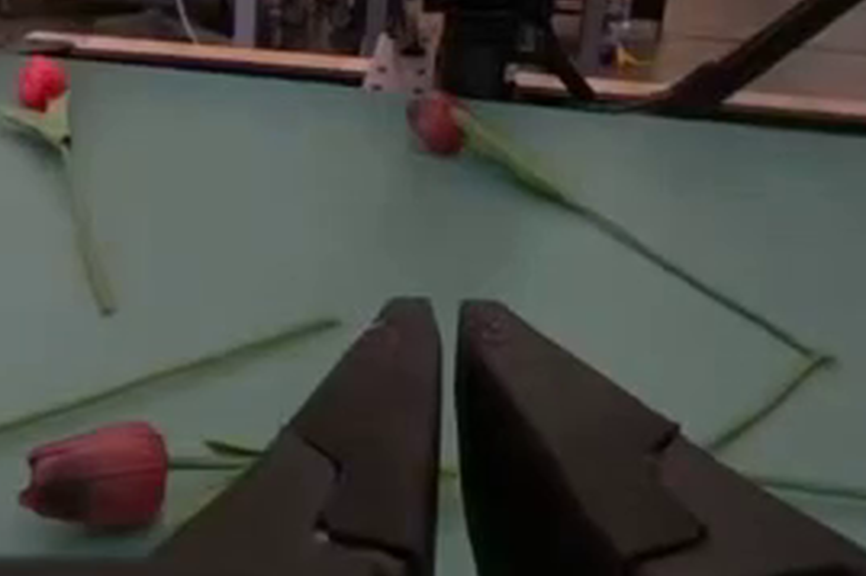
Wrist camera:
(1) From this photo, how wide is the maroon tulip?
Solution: 4.3 centimeters
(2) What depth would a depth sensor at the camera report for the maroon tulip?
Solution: 32.9 centimeters
